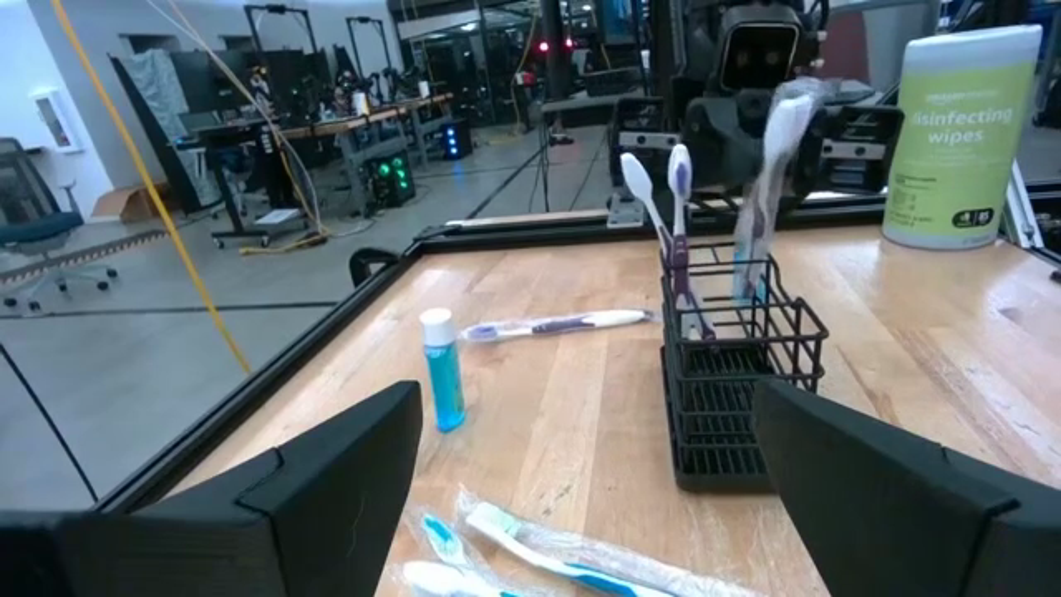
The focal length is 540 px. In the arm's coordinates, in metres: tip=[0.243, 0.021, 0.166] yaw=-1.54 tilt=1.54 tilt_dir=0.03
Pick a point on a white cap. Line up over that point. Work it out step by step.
White cap: at (436, 317)
Where the gripper would land: below the image
Gap right in the image ≈ -0.093 m
Gap up in the image ≈ 0.257 m
Image right, in the arm's axes = (cos(yaw), sin(yaw)) = (cos(-1.54), sin(-1.54)) = (0.031, -1.000)
Image up, in the arm's axes = (-sin(yaw), cos(yaw)) = (1.000, 0.031)
Move = gap right · image right + gap up · image up = -0.093 · (0.031, -1.000) + 0.257 · (1.000, 0.031) = (0.254, 0.101) m
New position = tip + move = (0.243, 0.021) + (0.254, 0.101) = (0.497, 0.122) m
Distance to move = √(0.254² + 0.101²) = 0.273 m
Lined up to begin with (within 0.02 m)? 0.273 ≥ 0.02, so no
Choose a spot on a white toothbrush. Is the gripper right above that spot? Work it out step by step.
White toothbrush: at (635, 176)
Where the gripper would land: below the image
Gap right in the image ≈ 0.060 m
Gap up in the image ≈ 0.289 m
Image right, in the arm's axes = (cos(yaw), sin(yaw)) = (cos(-1.54), sin(-1.54)) = (0.031, -1.000)
Image up, in the arm's axes = (-sin(yaw), cos(yaw)) = (1.000, 0.031)
Move = gap right · image right + gap up · image up = 0.060 · (0.031, -1.000) + 0.289 · (1.000, 0.031) = (0.291, -0.051) m
New position = tip + move = (0.243, 0.021) + (0.291, -0.051) = (0.534, -0.030) m
Distance to move = √(0.291² + (-0.051)²) = 0.295 m
Lined up (within 0.02 m)? 0.295 ≥ 0.02, so no
